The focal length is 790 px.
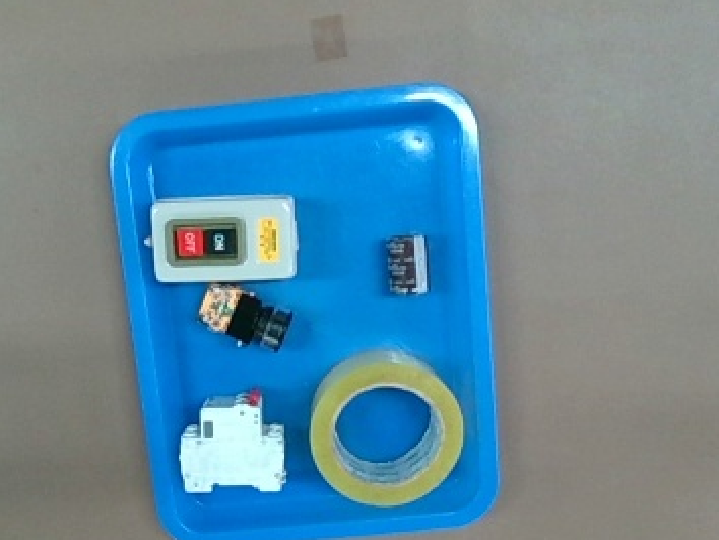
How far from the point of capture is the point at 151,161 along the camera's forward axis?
575mm

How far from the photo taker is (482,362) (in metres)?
0.587

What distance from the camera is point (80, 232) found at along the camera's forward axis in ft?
1.918

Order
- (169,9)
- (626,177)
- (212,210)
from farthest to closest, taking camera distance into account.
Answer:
1. (626,177)
2. (169,9)
3. (212,210)

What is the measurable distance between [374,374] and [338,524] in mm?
128

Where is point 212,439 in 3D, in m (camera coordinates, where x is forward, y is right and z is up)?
(0.571, -0.110, -0.126)

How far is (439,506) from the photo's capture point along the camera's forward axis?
0.600 metres

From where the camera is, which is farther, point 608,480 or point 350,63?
point 608,480

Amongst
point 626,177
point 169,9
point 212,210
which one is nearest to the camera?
point 212,210

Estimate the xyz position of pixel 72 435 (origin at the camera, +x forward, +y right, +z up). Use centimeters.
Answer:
(59.9, -22.8, -13.1)

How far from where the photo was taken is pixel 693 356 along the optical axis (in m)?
0.629

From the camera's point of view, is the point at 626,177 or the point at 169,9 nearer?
the point at 169,9

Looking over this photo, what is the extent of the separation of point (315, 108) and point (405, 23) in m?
0.093

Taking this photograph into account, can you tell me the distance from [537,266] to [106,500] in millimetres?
386

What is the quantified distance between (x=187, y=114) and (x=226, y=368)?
0.192 meters

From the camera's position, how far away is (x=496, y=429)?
2.050ft

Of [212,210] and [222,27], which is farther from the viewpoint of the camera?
[222,27]

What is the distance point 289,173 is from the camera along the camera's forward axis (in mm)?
591

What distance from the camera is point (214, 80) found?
582mm

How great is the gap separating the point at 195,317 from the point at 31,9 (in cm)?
25.3

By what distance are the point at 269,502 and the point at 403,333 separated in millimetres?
170

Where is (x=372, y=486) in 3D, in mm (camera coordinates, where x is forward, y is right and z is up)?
(571, 9, -159)

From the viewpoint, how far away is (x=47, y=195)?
0.581 m
